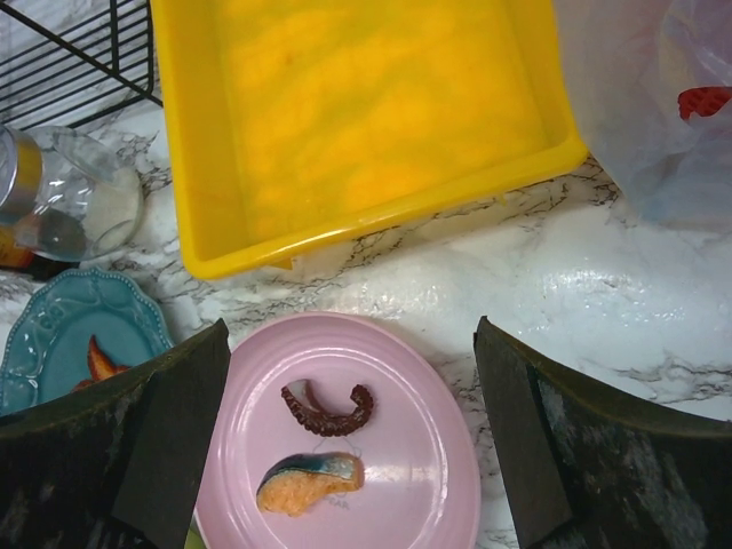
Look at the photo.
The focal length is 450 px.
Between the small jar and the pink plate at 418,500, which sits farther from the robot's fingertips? small jar
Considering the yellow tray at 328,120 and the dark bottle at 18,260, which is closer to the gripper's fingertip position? yellow tray
